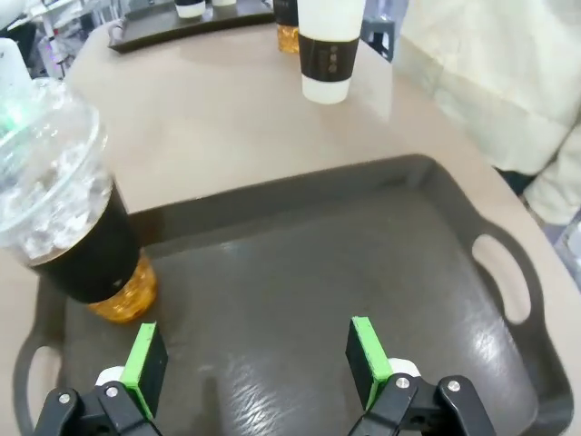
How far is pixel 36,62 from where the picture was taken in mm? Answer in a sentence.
The camera is 2300 mm from pixel 36,62.
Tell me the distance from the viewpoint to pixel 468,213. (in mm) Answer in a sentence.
Pixel 468,213 sits about 271 mm away.
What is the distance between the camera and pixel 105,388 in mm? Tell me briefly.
Roughly 76 mm from the viewpoint.
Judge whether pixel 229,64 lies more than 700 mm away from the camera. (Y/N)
N
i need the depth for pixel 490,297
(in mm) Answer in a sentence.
I'd say 242 mm.
